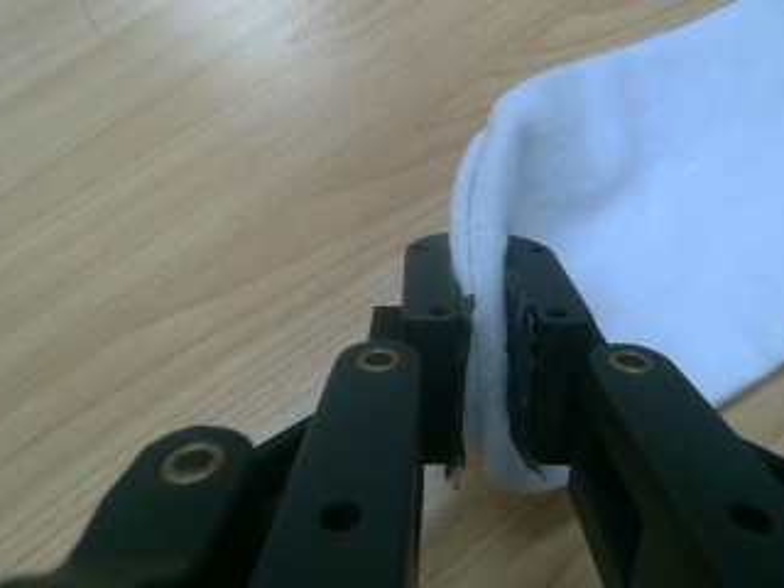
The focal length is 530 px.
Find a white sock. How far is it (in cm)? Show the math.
Position in the image: (721, 162)
Edges: (625, 50), (782, 360)
Size in pixels = √((782 - 625)² + (360 - 50)²) = 347 px
Real size ≈ 8.2 cm
Depth = focal length · real size / size in pixels = 530 · 8.2 / 347 = 12.5 cm
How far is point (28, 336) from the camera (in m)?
0.137
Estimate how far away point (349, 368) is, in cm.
7.3
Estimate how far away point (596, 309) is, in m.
0.109
